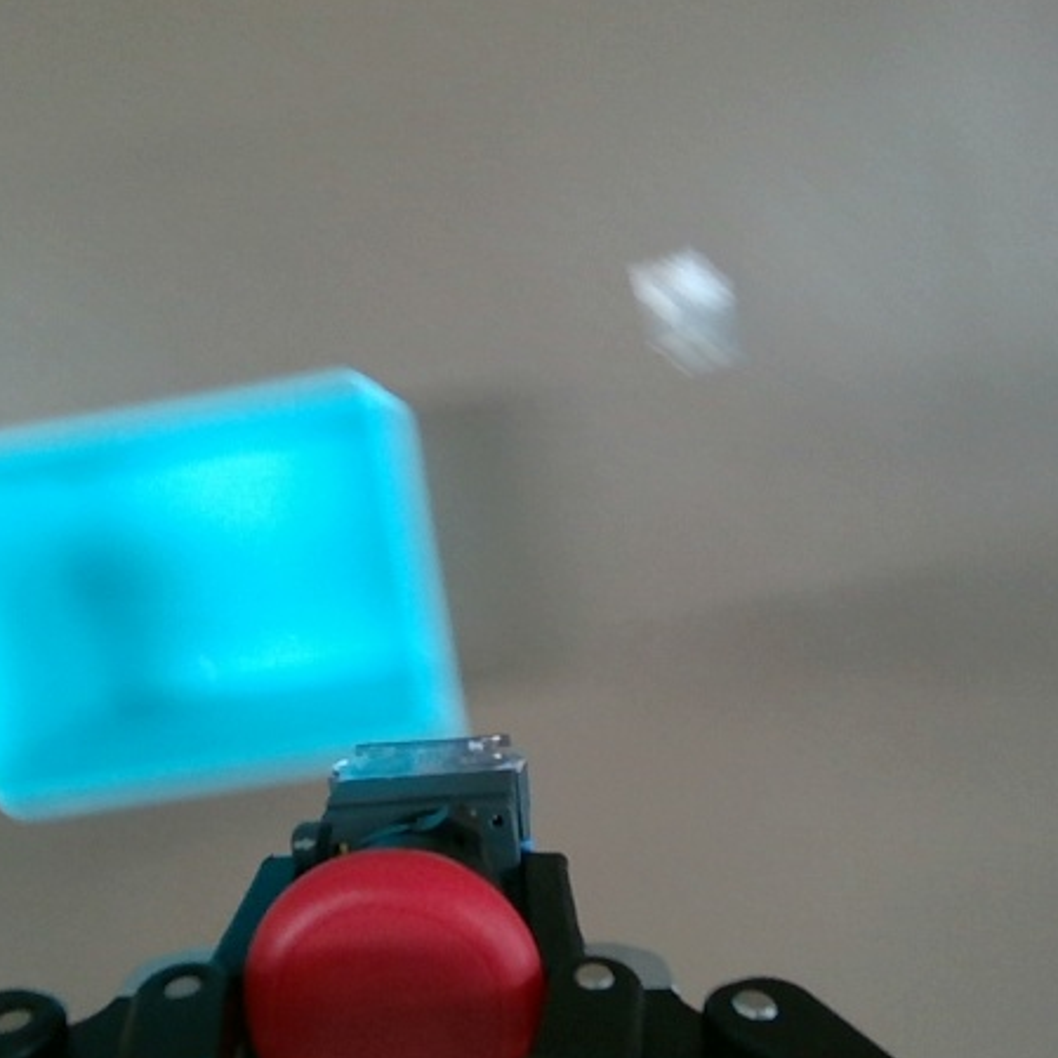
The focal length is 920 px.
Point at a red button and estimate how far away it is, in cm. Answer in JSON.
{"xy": [394, 976], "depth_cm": 11.2}
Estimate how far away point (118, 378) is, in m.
0.317
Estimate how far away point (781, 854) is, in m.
0.350
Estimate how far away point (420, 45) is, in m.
0.299
